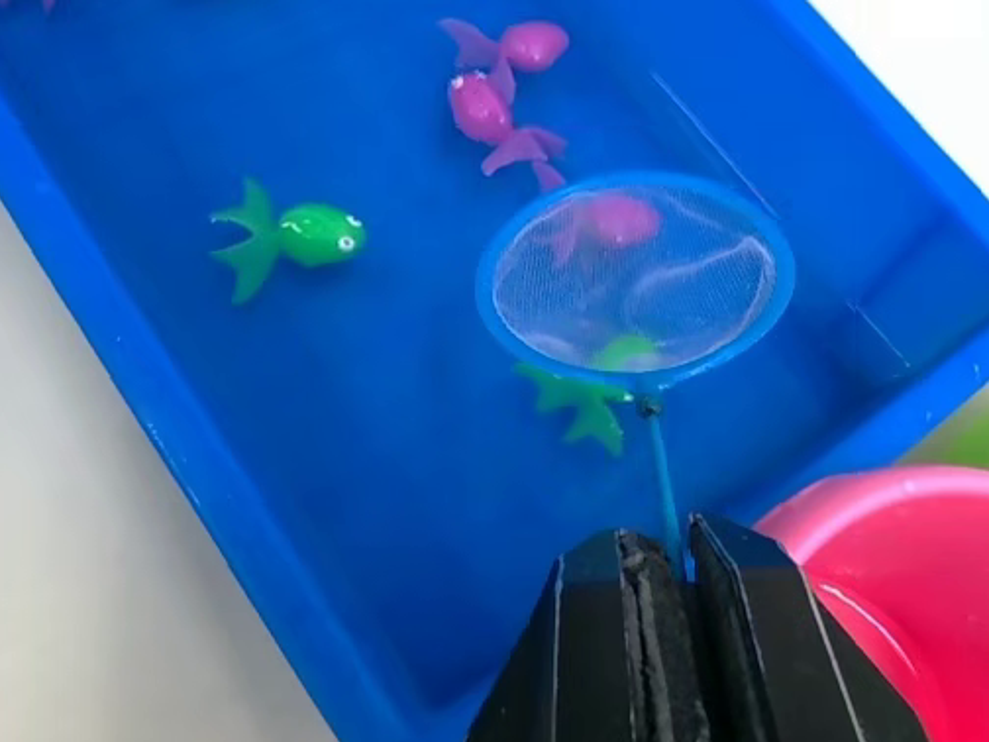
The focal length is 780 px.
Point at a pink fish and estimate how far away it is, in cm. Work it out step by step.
Location: (532, 44)
Opposite edges: (457, 43), (567, 48)
Size in the image = sqrt((567 - 457)**2 + (48 - 43)**2) = 110 px
Physical size ~ 3.6 cm
Depth = focal length * physical size / size in the image = 780 * 3.6 / 110 = 25.5 cm
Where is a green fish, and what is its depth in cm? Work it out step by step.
Location: (314, 234)
Opposite edges: (212, 254), (326, 206)
Size in the image = sqrt((326 - 212)**2 + (254 - 206)**2) = 124 px
Physical size ~ 3.4 cm
Depth = focal length * physical size / size in the image = 780 * 3.4 / 124 = 21.4 cm
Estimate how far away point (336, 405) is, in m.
0.210
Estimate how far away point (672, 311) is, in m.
0.185
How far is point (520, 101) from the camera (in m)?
0.256
